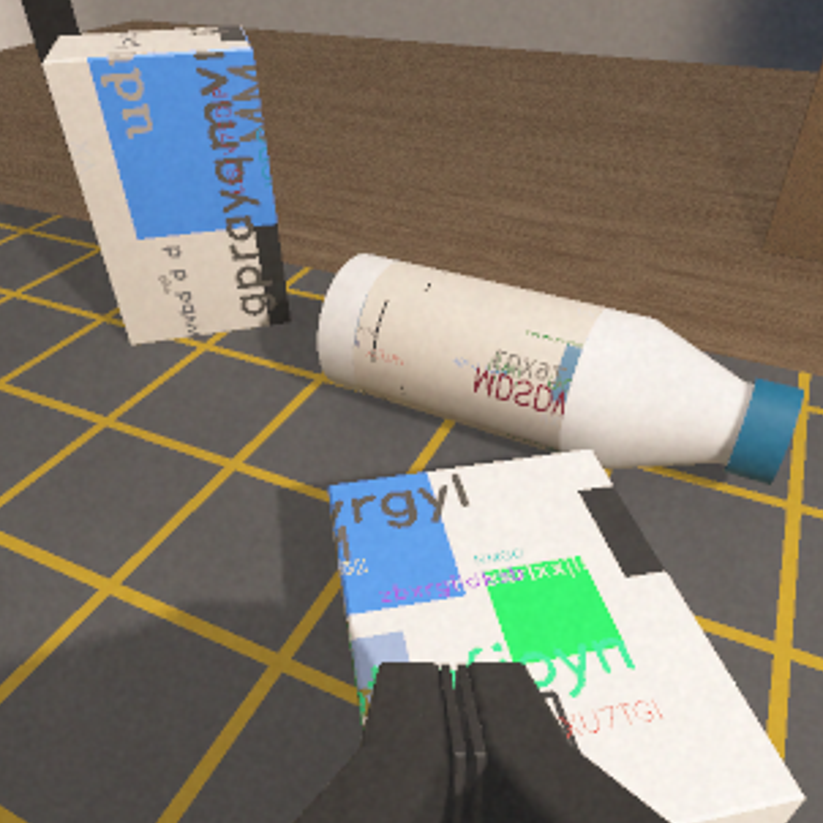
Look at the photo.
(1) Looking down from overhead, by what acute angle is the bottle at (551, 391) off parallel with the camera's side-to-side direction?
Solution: about 29°
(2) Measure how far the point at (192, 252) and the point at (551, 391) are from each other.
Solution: about 16.2 cm
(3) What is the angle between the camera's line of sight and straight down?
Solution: about 53°
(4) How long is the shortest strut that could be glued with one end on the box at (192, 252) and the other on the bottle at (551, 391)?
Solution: about 5.0 cm
